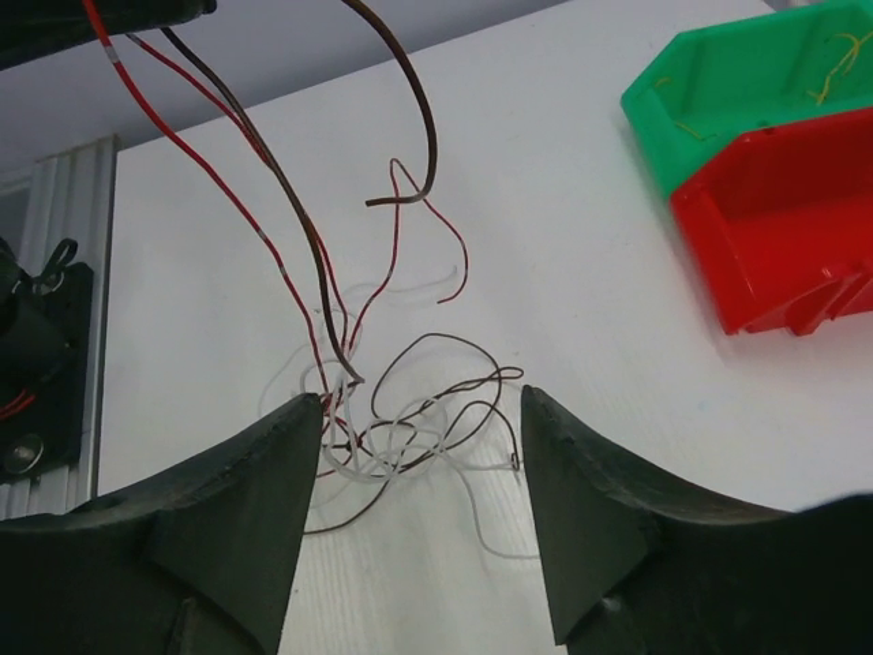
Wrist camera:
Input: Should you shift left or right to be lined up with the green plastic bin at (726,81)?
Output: Right.
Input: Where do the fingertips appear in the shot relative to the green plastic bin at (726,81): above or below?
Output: Below.
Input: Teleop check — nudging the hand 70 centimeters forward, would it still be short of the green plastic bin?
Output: No.
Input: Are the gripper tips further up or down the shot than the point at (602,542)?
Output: Up.
